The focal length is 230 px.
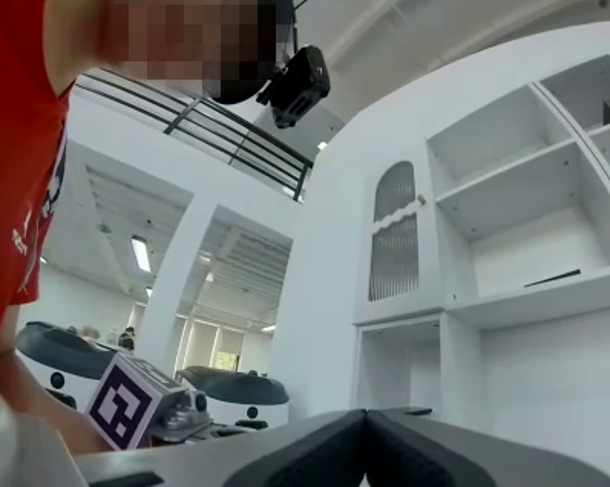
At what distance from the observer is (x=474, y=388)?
1.175 feet

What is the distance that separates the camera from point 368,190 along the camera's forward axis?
0.851 m

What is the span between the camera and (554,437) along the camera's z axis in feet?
0.611

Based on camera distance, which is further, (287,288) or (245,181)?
(245,181)

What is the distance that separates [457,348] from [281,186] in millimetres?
2486

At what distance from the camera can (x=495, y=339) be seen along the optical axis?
1.381 feet

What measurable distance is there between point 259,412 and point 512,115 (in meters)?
1.431

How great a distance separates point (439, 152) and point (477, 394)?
2.524 ft

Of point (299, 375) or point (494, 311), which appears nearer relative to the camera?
point (494, 311)

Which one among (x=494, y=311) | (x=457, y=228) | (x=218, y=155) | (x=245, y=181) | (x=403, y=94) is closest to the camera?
(x=494, y=311)

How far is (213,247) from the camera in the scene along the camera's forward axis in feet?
8.820

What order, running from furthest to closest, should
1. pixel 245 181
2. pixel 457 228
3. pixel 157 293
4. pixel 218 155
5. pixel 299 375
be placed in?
pixel 218 155
pixel 245 181
pixel 157 293
pixel 299 375
pixel 457 228

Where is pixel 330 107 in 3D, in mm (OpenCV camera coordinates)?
(276, -1968, 3241)

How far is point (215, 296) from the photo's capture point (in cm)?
429.8

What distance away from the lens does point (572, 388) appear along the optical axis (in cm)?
20.8

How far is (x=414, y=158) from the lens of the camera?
68.9cm

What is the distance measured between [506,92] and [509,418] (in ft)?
2.974

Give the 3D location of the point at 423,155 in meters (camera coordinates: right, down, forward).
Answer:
(0.353, -0.293, 0.657)

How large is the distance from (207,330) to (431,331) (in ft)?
19.508

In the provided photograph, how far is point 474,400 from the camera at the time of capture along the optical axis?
0.342m

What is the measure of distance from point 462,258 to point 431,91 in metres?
1.381

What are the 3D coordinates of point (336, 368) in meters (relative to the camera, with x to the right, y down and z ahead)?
(0.119, 0.555, 0.932)

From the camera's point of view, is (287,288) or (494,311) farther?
(287,288)
